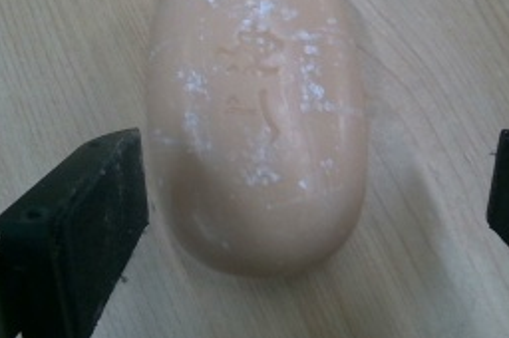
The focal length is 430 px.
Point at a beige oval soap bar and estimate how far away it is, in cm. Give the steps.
Pixel: (257, 124)
Edges: (148, 111), (362, 111)
Apparent span = 362 - 148 = 214 px
Physical span ≈ 5.5 cm
Distance = focal length · physical span / apparent span = 430 · 5.5 / 214 = 11.1 cm
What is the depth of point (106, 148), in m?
0.08
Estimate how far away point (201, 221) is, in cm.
10.4
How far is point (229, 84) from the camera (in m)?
0.11
